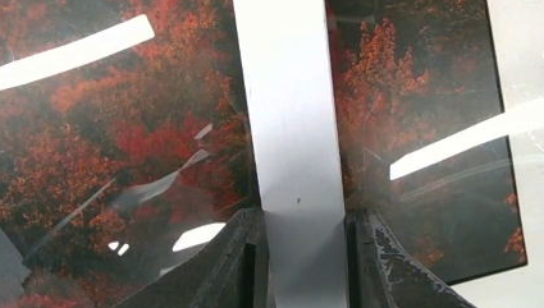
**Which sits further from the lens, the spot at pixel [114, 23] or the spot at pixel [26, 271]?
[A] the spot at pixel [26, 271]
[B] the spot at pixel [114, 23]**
[A] the spot at pixel [26, 271]

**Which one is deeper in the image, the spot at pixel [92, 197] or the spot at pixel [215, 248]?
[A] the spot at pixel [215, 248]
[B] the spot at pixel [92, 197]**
[B] the spot at pixel [92, 197]

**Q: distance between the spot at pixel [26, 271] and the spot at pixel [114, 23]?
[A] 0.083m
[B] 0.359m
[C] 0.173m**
[A] 0.083m

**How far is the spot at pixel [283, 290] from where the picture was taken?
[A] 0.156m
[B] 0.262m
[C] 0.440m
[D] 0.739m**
[A] 0.156m

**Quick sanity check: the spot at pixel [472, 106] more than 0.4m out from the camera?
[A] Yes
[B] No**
[B] No

